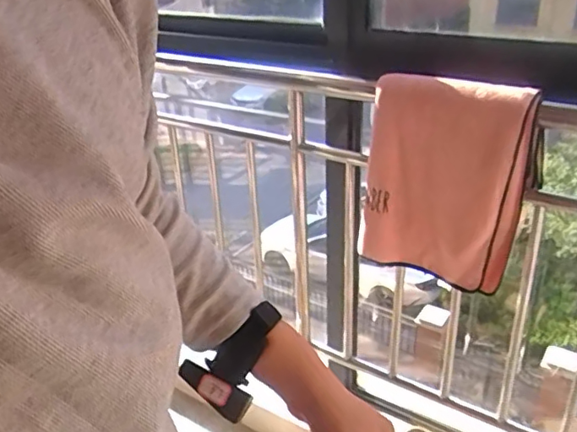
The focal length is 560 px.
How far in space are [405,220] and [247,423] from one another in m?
0.899

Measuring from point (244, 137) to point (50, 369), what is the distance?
1264 mm

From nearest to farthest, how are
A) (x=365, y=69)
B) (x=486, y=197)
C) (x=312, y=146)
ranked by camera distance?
(x=486, y=197) < (x=365, y=69) < (x=312, y=146)

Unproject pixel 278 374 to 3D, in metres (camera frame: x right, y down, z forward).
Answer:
(-0.009, 0.140, 0.495)

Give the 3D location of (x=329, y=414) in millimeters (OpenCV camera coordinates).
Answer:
(34, 167, 471)

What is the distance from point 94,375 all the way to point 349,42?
42.65 inches

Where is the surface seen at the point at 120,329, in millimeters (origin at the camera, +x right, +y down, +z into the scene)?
(-70, 48, 236)

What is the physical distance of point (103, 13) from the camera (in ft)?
0.791

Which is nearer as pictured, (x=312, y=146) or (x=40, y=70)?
(x=40, y=70)

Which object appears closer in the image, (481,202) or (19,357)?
(19,357)

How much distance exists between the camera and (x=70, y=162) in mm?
211

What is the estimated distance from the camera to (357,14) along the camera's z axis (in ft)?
3.845

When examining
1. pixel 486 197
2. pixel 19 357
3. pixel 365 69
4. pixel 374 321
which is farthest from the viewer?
pixel 374 321

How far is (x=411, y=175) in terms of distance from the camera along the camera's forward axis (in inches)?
44.59

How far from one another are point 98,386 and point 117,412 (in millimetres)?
16

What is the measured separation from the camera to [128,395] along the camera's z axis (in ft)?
0.751

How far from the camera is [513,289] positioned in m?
1.564

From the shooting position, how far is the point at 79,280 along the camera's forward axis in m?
0.221

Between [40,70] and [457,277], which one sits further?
[457,277]

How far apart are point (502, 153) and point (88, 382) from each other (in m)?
0.922

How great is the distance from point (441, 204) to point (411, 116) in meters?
0.187

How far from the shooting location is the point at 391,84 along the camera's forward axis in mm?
1119

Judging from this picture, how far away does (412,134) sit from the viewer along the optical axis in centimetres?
110.3
